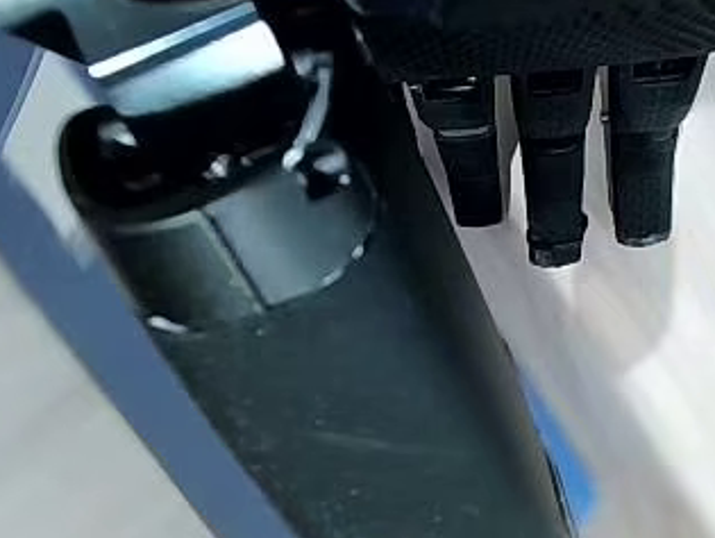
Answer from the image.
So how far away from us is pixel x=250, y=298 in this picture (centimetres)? I'd say 6.0 centimetres.
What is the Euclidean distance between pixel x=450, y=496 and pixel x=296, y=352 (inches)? Just about 1.0 inches.
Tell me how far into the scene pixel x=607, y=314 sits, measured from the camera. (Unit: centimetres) About 16.1 centimetres from the camera.
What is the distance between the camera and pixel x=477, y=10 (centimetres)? Around 5.5 centimetres.
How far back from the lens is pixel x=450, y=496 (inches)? I'd estimate 2.9 inches.
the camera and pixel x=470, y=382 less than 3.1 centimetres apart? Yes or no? No.
